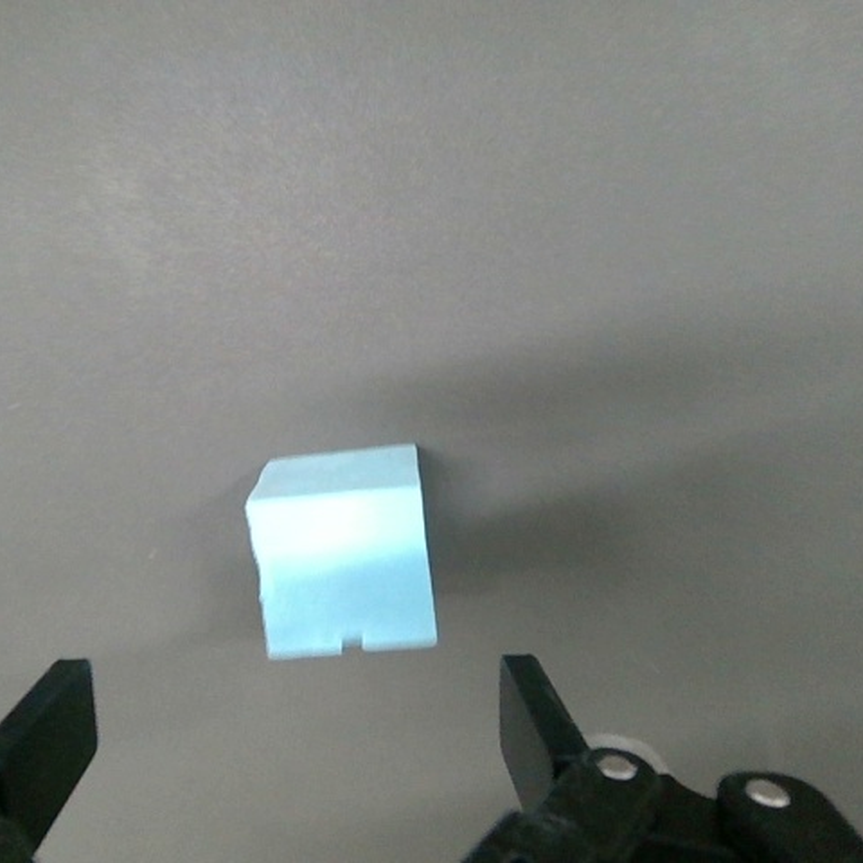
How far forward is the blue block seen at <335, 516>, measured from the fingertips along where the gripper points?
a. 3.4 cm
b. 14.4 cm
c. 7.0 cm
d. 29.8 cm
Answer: c. 7.0 cm
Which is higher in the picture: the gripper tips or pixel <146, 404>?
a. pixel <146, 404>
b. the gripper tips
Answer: a. pixel <146, 404>
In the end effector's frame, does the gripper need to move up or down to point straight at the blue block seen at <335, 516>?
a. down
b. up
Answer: b. up
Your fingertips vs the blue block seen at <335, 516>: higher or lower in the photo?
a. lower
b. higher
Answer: a. lower
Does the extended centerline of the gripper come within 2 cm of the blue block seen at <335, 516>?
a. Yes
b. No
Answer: b. No
